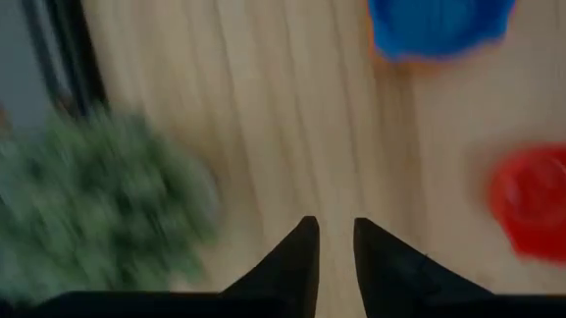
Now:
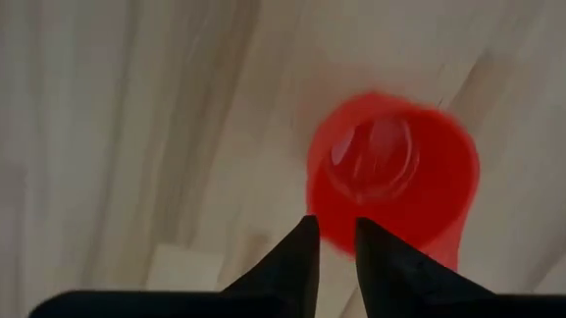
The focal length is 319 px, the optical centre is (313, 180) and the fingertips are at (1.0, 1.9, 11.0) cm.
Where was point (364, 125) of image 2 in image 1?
[522, 173]
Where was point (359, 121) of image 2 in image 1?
[516, 171]
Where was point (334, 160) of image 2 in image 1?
[513, 204]
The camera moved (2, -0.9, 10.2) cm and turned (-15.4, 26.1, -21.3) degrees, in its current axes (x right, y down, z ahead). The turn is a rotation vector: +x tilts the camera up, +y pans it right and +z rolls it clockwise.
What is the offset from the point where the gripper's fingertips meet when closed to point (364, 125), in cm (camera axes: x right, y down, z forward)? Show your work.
Match in image 1: (522, 173)
Lens distortion: small
With the camera's turn undone = (522, 173) rotated by (15.4, -26.1, 21.3) degrees = (362, 135)
Disparity in y = 135 - 125 = 10 px
Pixels from centre = 135 - 180 = -45 px
Depth = (focal length * move down - pixels from centre * move ahead) / disparity = (319 * (-0.9) - (-45) * 10.2) / 10 = (-287.1 - (-459)) / 10 = 171.9 / 10 = 17.2 cm
Right of the camera = (x - centre x) * depth / focal length = (364 - 313) * 17.2 / 319 = 2.7 cm
Down from the camera = (y - centre y) * depth / focal length = (125 - 180) * 17.2 / 319 = -3.0 cm
From the fingertips = (right, down, depth) - fingertips = (2.7, -3.0, 17.2) - (1.0, 1.9, 11.0) = (1.7, -4.9, 6.2) cm
Between the fingers? no
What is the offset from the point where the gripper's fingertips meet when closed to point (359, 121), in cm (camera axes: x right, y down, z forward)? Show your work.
Match in image 1: (516, 171)
Lens distortion: small, but the shift is too small to rely on once the turn is undone
Depth ~ 15.4 cm
Right of the camera = (x - centre x) * depth / focal length = (359 - 313) * 15.4 / 319 = 2.2 cm
Down from the camera = (y - centre y) * depth / focal length = (121 - 180) * 15.4 / 319 = -2.8 cm
From the fingertips = (right, down, depth) - fingertips = (2.2, -2.8, 15.4) - (1.0, 1.9, 11.0) = (1.2, -4.7, 4.4) cm
Between the fingers? no
